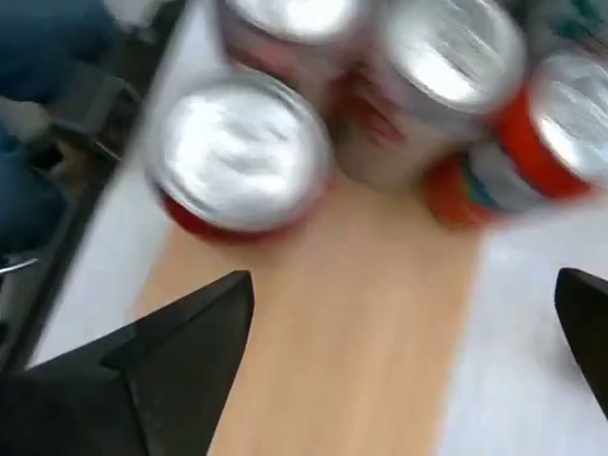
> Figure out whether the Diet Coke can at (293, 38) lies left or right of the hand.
Left, I think.
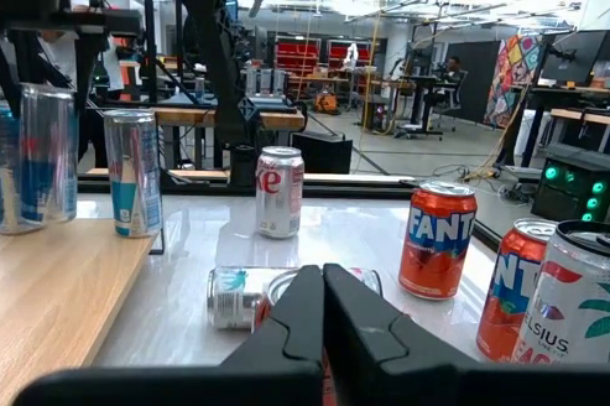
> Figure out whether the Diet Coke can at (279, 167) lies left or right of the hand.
Left, I think.
